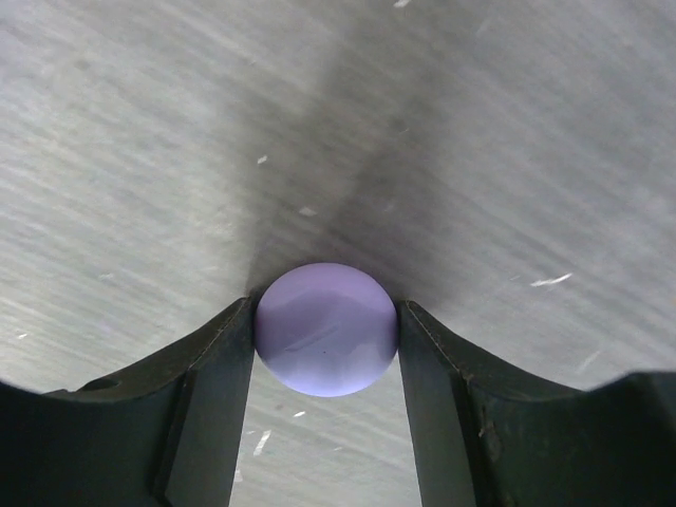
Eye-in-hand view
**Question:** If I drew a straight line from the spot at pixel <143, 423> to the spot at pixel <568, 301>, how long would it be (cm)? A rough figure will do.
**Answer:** About 14cm.

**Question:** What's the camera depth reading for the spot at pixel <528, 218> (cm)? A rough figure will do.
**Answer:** About 13cm.

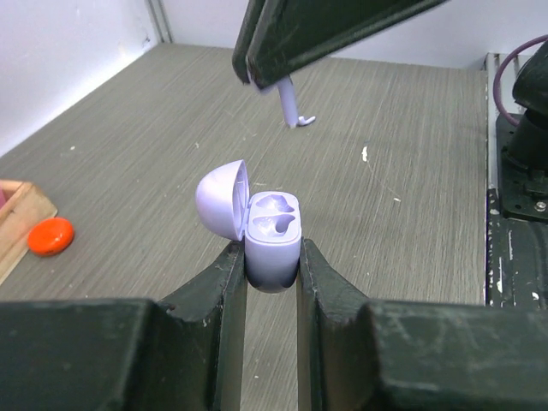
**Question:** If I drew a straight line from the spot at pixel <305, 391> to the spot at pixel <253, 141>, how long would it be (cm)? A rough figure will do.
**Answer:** About 44cm.

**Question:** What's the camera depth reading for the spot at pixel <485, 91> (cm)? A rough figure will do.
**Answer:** About 54cm.

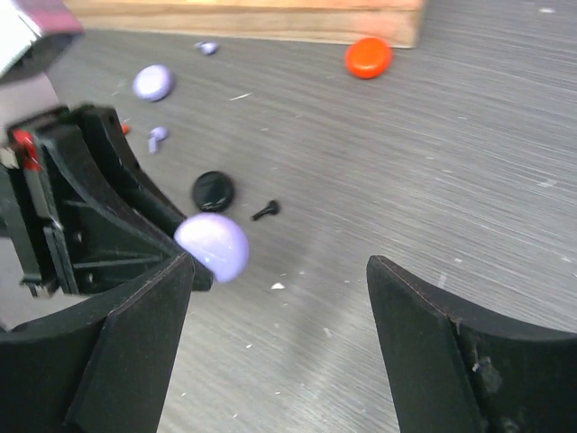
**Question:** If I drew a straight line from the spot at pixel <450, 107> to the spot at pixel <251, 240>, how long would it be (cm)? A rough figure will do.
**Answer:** About 25cm.

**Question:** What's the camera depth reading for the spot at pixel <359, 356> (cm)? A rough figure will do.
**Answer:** About 31cm.

